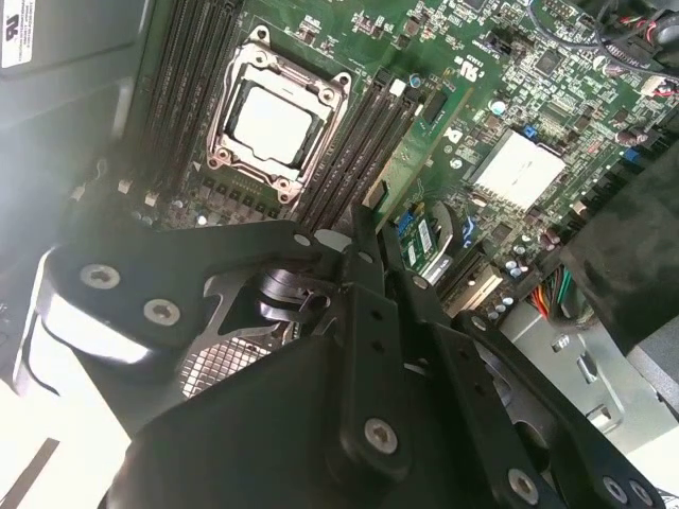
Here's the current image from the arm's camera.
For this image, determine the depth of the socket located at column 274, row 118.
Somewhere near 27.2 centimetres.

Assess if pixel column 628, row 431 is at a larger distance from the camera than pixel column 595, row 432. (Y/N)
Y

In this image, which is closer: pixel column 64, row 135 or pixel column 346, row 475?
Looks like pixel column 346, row 475.

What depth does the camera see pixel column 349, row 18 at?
24.4 centimetres or so.

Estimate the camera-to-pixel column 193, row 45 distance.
25.6 centimetres.

